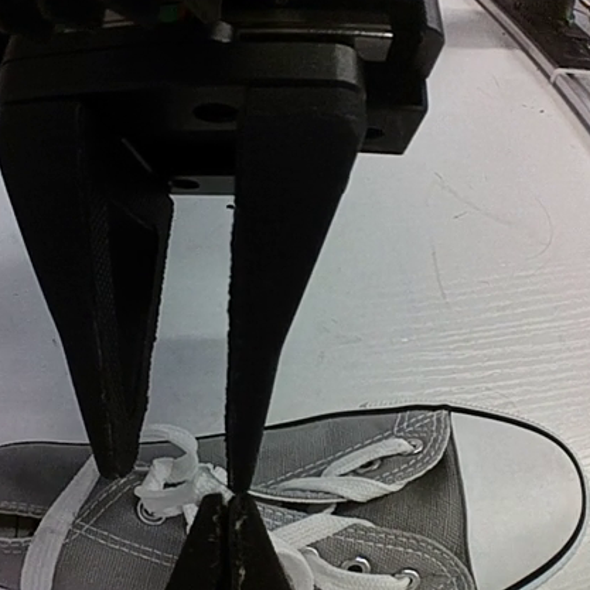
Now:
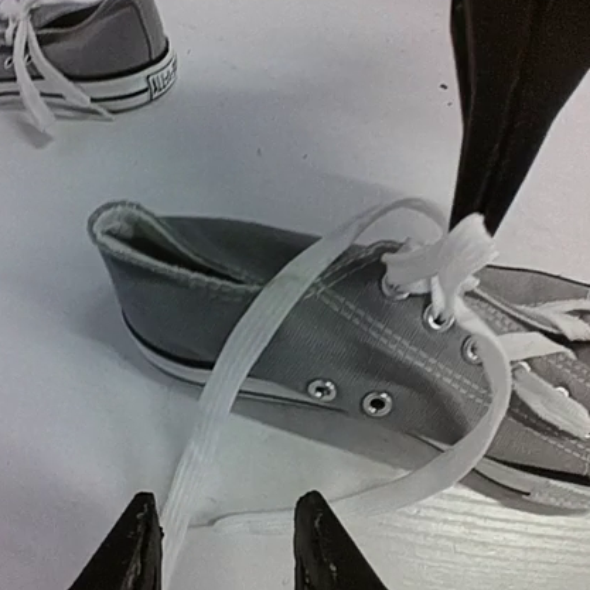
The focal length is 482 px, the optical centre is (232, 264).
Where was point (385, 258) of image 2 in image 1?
[135, 489]
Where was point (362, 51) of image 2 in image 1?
hidden
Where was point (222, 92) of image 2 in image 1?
[16, 278]
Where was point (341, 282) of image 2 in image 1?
[100, 518]
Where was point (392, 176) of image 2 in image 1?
[184, 333]
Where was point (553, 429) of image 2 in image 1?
out of view
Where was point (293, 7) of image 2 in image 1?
hidden
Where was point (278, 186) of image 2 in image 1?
hidden
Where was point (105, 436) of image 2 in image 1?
out of view
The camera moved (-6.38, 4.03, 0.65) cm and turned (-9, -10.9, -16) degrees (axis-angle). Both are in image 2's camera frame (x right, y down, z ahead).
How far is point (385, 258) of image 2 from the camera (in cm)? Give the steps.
Match in image 1: (135, 489)
Lens distortion: too large to triangulate
Depth ≈ 14.0 cm
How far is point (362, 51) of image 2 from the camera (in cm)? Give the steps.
Match in image 1: hidden, so can't triangulate
Depth ≈ 29.0 cm
